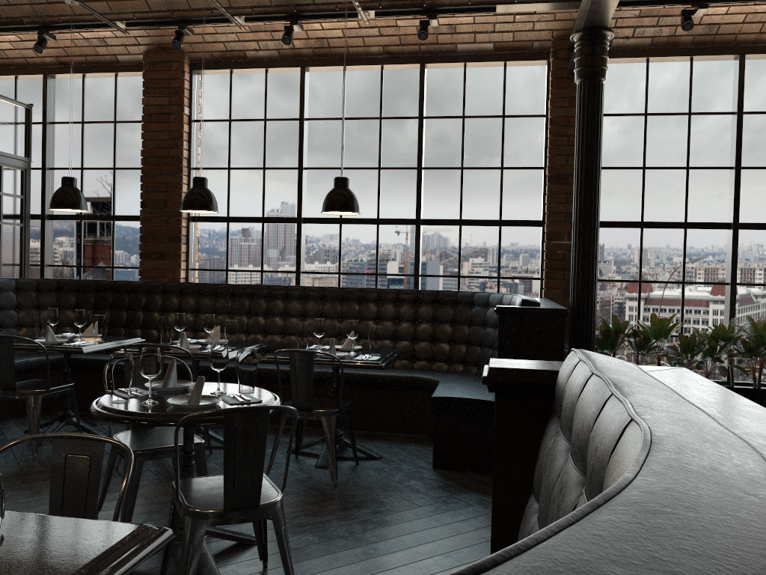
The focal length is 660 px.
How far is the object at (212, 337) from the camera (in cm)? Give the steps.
Endpoints: (195, 342), (224, 339)
Actual size ≈ 22.8 cm
Apparent size = √((224 − 195)² + (342 − 339)²) = 29 px
Distance from the camera = focal length × actual size / apparent size = 660 × 22.8 / 29 = 518.9 cm
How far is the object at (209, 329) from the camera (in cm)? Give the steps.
Endpoints: (209, 314), (209, 343)
Actual size ≈ 22.4 cm
Apparent size = 343 − 314 = 29 px
Distance from the camera = focal length × actual size / apparent size = 660 × 22.4 / 29 = 509.8 cm
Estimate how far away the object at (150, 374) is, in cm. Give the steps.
Endpoints: (151, 347), (151, 405)
Actual size ≈ 25.5 cm
Apparent size = 405 − 347 = 58 px
Distance from the camera = focal length × actual size / apparent size = 660 × 25.5 / 58 = 290.2 cm
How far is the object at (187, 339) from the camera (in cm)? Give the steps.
Endpoints: (173, 341), (198, 341)
Actual size ≈ 19.7 cm
Apparent size = 198 − 173 = 25 px
Distance from the camera = focal length × actual size / apparent size = 660 × 19.7 / 25 = 520.1 cm
